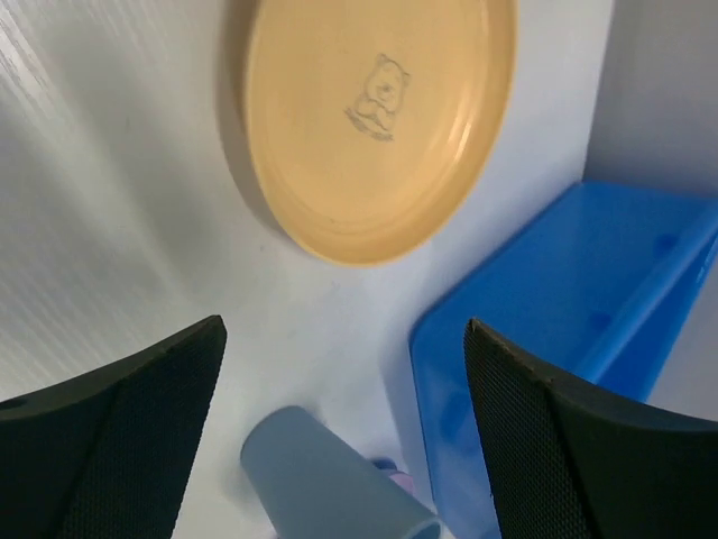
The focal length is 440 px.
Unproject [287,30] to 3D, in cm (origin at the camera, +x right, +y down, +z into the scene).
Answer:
(-3.3, -11.1, 20.0)

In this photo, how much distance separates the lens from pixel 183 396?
0.115 meters

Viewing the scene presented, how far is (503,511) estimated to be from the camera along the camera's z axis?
107 millimetres

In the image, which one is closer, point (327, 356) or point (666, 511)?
point (666, 511)

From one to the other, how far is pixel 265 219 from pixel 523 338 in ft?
0.712

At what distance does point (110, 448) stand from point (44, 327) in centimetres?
13.4

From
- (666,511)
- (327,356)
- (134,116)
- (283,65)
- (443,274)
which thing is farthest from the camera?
(443,274)

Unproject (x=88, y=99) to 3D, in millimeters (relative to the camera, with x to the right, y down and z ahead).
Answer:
(-100, -64, 161)

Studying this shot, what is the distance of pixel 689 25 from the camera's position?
0.395 m

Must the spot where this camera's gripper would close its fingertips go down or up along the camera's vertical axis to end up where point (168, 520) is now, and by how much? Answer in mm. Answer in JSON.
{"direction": "down", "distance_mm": 45}

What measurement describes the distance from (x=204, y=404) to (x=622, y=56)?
0.518 meters

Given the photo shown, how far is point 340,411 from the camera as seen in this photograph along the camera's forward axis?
0.370 m

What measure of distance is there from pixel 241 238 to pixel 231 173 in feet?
0.118

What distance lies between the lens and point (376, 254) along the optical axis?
0.916 feet

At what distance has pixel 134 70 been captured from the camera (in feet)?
0.548

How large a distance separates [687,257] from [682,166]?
170 millimetres

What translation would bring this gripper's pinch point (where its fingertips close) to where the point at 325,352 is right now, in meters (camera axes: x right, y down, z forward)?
(-0.018, 0.041, 0.173)

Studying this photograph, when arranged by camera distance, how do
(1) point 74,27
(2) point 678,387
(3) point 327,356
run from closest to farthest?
(1) point 74,27 < (3) point 327,356 < (2) point 678,387

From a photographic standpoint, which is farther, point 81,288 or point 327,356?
point 327,356

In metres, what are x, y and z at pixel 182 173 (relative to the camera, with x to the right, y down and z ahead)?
(-0.079, -0.045, 0.196)

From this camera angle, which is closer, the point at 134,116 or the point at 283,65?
the point at 134,116

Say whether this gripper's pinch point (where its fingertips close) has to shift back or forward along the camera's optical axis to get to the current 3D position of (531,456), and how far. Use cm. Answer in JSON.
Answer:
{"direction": "back", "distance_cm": 6.0}

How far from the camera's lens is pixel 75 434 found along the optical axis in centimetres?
7.3

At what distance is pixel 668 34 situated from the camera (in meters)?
0.410

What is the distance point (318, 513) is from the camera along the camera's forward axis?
0.244m

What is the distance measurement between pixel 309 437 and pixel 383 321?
109mm

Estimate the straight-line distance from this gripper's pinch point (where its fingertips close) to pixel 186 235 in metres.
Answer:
0.104
